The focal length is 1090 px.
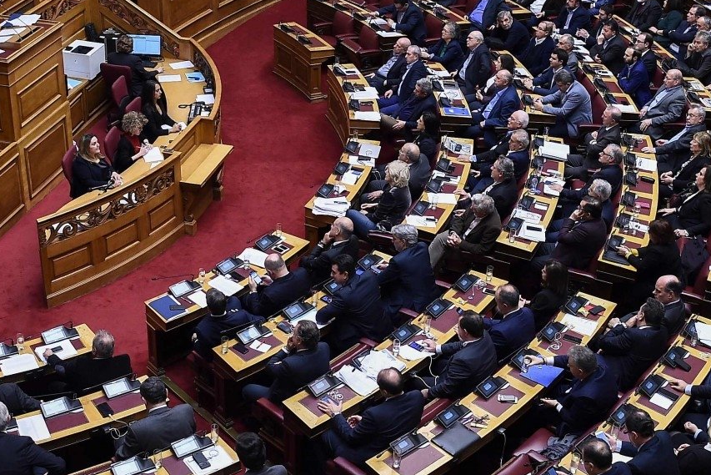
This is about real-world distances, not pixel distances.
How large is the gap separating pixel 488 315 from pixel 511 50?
6826 millimetres

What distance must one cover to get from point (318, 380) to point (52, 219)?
3463 millimetres

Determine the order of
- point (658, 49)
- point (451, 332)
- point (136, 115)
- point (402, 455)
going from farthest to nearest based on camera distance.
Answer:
point (658, 49)
point (136, 115)
point (451, 332)
point (402, 455)

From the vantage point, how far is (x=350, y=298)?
30.9 ft

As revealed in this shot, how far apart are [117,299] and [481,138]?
502 cm

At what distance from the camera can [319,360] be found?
870 centimetres

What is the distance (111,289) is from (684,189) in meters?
6.17

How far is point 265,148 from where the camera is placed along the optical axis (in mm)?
14254

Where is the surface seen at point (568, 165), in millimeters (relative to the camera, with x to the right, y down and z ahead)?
(2402, -806, 12209)

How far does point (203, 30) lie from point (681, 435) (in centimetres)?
1162

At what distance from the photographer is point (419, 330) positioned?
927 centimetres

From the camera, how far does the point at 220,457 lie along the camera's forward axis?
7916 millimetres

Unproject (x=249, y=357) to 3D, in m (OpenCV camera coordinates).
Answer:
(-0.88, 1.00, 9.09)

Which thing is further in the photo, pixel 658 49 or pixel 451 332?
pixel 658 49

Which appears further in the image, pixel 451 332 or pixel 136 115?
pixel 136 115

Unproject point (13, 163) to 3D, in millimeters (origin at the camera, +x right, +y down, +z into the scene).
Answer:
(-3732, -809, 12080)

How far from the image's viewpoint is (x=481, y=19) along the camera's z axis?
16.4 metres

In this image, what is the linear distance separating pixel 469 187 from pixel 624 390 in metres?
3.82

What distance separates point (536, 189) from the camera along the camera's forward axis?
11448 mm

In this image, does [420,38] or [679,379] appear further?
[420,38]

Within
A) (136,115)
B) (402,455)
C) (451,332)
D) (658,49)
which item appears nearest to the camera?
(402,455)

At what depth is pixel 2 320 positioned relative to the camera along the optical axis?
1066 cm

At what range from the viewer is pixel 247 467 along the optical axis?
741 centimetres
